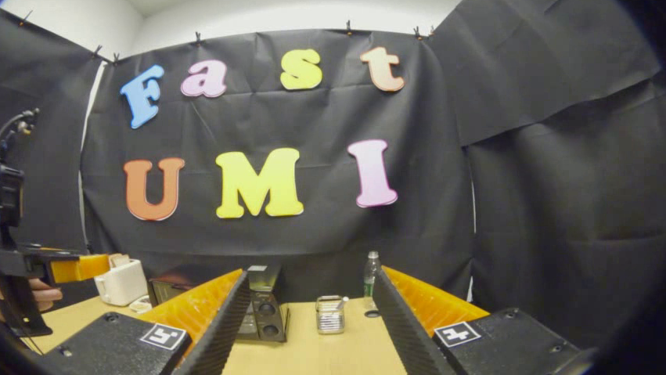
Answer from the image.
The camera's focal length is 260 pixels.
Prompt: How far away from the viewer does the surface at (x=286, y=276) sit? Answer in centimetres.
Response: 93.2 centimetres

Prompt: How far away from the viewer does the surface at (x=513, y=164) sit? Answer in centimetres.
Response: 74.8 centimetres

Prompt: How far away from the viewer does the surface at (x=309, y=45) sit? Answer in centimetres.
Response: 112.2 centimetres

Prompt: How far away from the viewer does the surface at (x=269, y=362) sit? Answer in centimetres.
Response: 43.8 centimetres

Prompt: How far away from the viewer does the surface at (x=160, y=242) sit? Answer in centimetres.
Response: 86.6 centimetres

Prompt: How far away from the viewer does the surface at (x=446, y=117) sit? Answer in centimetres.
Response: 107.7 centimetres

